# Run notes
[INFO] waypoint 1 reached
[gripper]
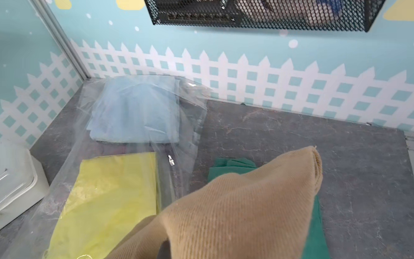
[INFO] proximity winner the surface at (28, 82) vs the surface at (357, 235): The surface at (357, 235)
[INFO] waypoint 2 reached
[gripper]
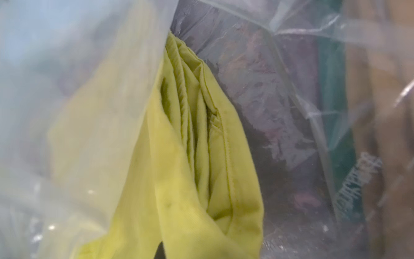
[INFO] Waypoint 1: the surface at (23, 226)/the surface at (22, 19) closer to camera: The surface at (23, 226)
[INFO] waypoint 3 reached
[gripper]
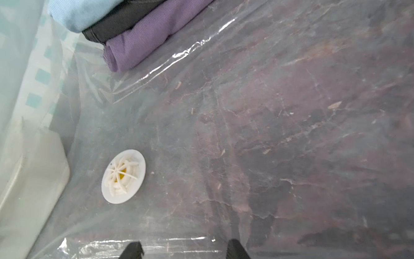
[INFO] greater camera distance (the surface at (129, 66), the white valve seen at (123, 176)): The surface at (129, 66)
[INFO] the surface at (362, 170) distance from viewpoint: 119 millimeters
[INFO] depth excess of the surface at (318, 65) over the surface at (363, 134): 26 millimeters
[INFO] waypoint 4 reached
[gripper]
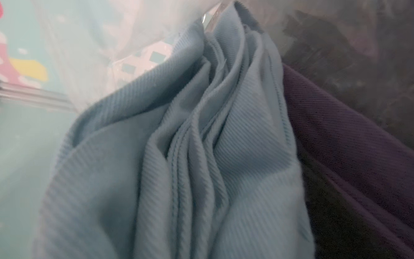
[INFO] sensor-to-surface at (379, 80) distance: 136 millimeters
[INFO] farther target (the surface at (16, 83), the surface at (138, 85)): The surface at (16, 83)
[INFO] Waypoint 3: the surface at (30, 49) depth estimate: 450 millimeters
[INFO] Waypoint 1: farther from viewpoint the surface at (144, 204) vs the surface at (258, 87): The surface at (258, 87)
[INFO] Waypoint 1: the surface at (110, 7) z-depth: 627 millimeters
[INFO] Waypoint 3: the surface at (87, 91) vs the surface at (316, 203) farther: The surface at (87, 91)
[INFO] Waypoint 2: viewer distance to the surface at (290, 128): 190 millimeters
